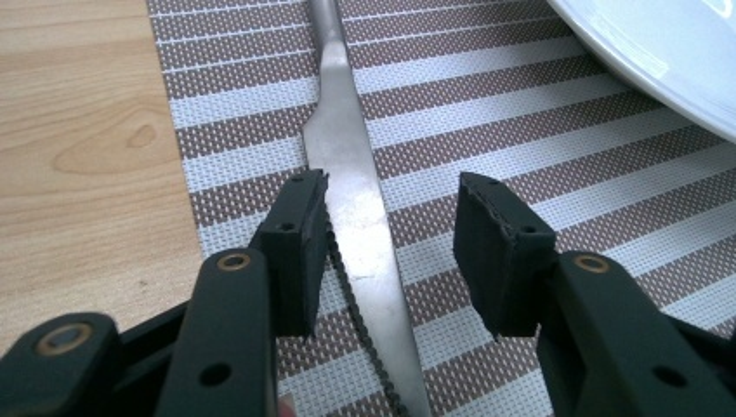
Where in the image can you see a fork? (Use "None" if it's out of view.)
None
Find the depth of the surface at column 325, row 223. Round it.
9 cm.
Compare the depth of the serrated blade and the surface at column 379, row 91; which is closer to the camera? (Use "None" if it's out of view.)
The serrated blade.
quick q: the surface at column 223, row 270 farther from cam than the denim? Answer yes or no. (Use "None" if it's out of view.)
None
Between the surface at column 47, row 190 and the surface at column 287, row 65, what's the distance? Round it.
8 cm.
